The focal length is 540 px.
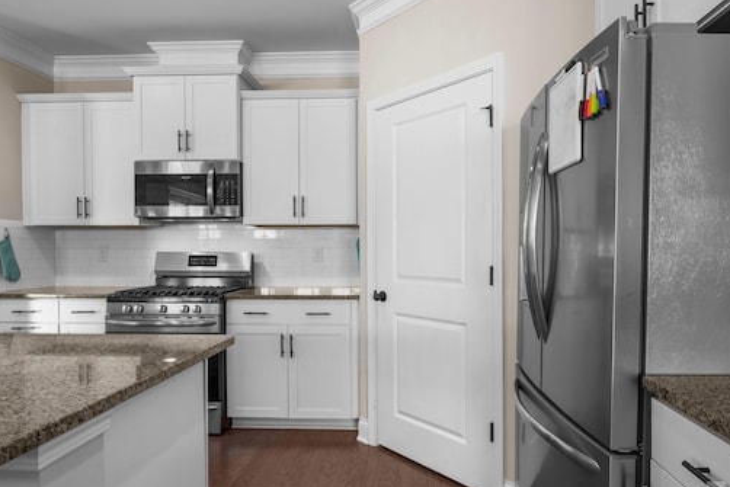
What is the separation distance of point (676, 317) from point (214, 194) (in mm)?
3219

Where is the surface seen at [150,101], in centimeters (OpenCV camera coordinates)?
(-151, -101, 394)

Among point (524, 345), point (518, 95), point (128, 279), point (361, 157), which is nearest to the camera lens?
point (524, 345)

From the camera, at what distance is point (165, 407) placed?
1481mm

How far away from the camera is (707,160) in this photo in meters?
1.25

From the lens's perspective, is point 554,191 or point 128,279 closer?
point 554,191

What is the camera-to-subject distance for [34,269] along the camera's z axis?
13.8 feet

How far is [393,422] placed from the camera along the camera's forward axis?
3143mm

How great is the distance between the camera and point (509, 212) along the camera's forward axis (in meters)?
2.46

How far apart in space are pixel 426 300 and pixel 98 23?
115 inches

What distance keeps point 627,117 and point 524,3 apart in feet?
4.58

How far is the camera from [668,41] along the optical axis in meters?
1.27

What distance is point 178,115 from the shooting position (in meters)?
3.92

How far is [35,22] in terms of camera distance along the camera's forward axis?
3759 millimetres

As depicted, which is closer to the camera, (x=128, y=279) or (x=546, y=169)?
(x=546, y=169)

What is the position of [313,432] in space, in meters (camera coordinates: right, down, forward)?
(-0.34, 1.24, 3.55)

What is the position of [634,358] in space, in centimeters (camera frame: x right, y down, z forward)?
(65, 28, 127)

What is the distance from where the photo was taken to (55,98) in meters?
4.09

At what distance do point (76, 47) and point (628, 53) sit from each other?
4.17 m

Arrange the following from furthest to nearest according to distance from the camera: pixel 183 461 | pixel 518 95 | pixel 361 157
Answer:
1. pixel 361 157
2. pixel 518 95
3. pixel 183 461

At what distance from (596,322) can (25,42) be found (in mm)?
4437

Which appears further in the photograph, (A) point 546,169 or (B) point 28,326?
(B) point 28,326

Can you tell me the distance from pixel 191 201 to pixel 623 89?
3184 mm
